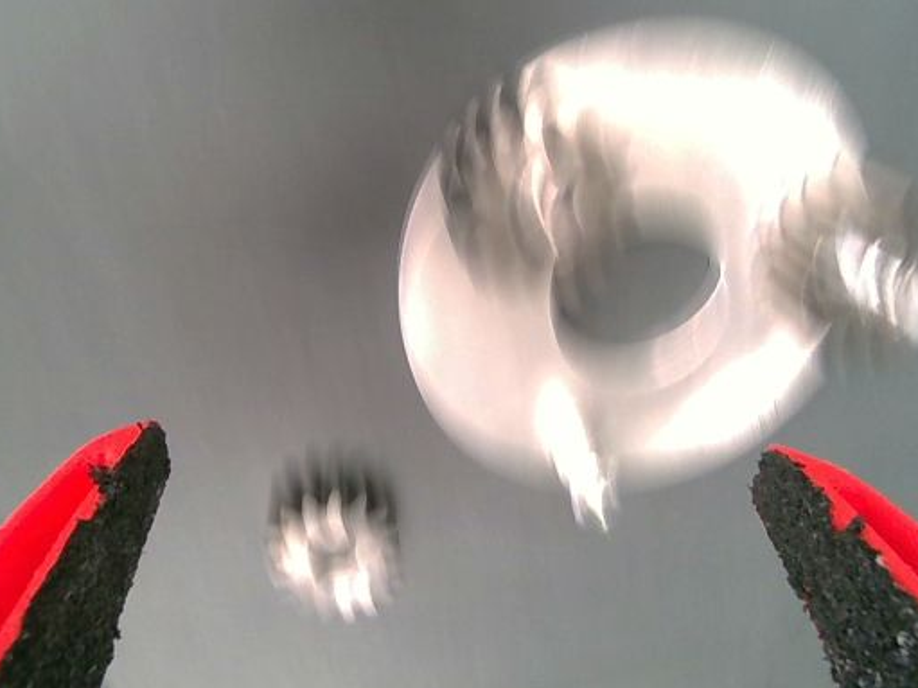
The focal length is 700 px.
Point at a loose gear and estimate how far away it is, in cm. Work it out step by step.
Pixel: (331, 534)
Edge pixels: (268, 542), (397, 542)
Size in the image = 397 - 268 = 129 px
Physical size: about 4.5 cm
Distance = focal length * physical size / size in the image = 700 * 4.5 / 129 = 24.4 cm
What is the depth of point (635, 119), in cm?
17.6
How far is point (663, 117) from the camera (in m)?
0.176
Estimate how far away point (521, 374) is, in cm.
20.6
